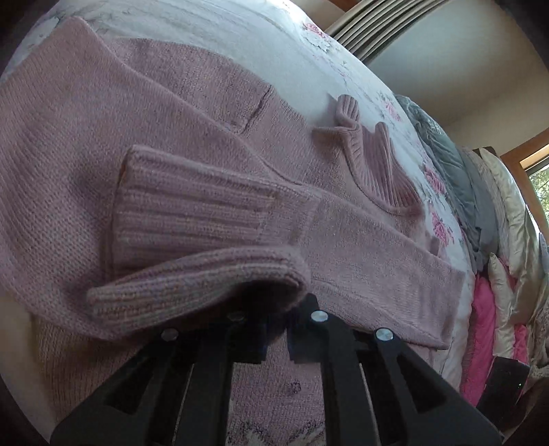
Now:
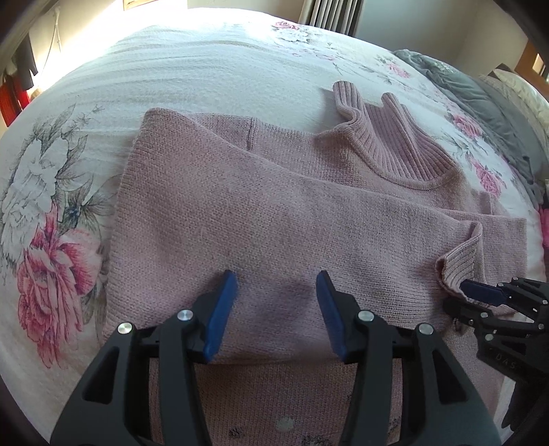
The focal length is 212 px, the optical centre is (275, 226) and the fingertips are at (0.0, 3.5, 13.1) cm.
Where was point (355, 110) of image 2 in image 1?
[356, 122]
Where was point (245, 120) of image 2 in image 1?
[265, 84]
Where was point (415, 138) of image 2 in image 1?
[392, 168]
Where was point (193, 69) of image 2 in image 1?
[229, 22]
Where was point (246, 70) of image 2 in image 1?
[274, 47]
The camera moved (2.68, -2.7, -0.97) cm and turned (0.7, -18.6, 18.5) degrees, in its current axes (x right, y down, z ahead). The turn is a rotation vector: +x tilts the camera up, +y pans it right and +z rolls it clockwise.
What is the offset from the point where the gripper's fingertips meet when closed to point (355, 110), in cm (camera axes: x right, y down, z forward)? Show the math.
In image 1: (356, 122)
Lens distortion: too large to triangulate
Depth ≈ 18.4 cm
Right of the camera ≈ 8.2 cm
Down from the camera ≈ -11.9 cm
Offset = (right, down, depth) - fingertips = (8.2, -11.9, 18.4) - (0.0, 3.5, 13.1) = (8.2, -15.4, 5.3) cm
Between the fingers? no
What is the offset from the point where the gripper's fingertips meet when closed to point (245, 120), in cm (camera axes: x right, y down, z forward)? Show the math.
In image 1: (265, 84)
Lens distortion: too large to triangulate
Depth ≈ 15.6 cm
Right of the camera ≈ -2.4 cm
Down from the camera ≈ -8.6 cm
Offset = (right, down, depth) - fingertips = (-2.4, -8.6, 15.6) - (0.0, 3.5, 13.1) = (-2.4, -12.1, 2.5) cm
Between the fingers? no
